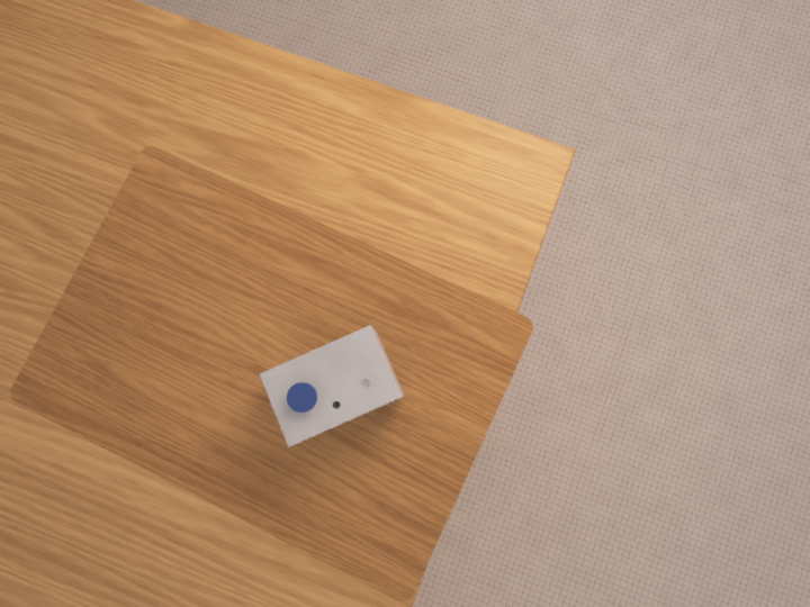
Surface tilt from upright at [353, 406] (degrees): 90
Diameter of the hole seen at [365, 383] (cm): 0.9
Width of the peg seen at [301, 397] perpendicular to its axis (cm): 3.0
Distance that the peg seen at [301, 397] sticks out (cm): 0.8
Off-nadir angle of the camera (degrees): 8
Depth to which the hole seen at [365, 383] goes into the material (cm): 0.4
